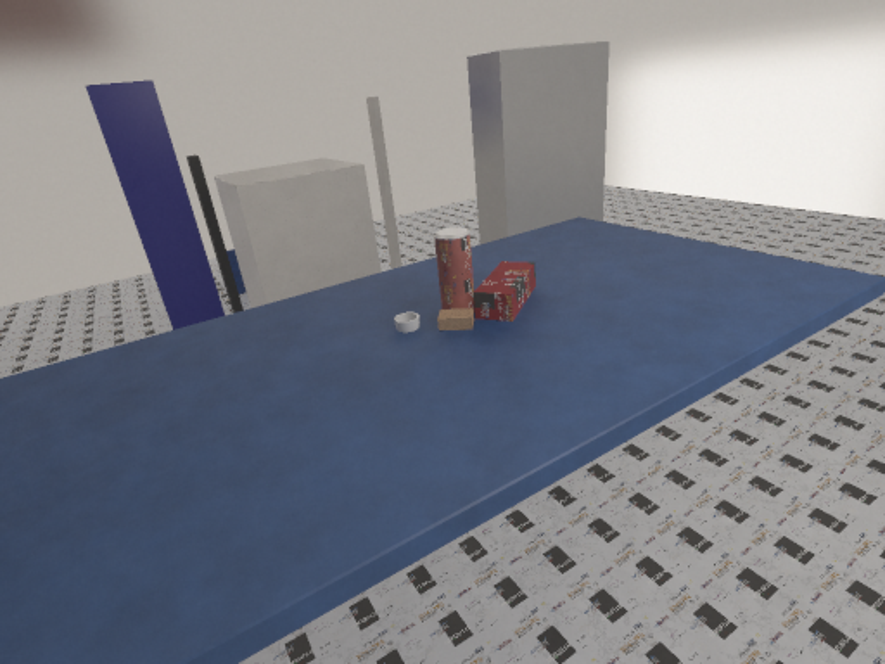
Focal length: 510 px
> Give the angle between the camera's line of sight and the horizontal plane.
25°
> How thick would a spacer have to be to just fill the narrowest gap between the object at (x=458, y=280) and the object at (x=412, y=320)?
0.042 metres
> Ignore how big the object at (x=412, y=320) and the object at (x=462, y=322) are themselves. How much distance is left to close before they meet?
0.031 metres
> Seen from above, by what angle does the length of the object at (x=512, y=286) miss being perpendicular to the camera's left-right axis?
25°
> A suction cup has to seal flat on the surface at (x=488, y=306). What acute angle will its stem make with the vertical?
90°
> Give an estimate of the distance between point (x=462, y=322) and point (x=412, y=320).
0.076 metres
